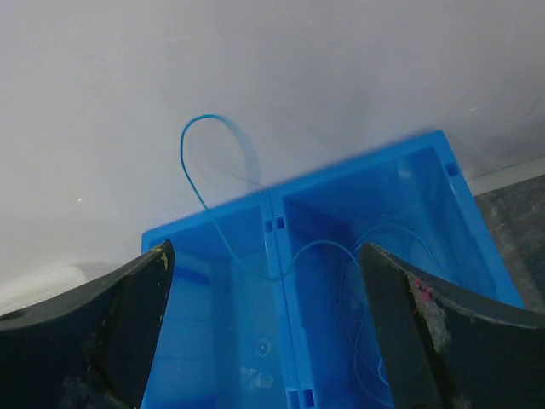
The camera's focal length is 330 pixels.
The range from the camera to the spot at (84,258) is 388 millimeters.
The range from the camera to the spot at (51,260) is 379 millimeters.
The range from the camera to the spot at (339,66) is 201 millimeters.
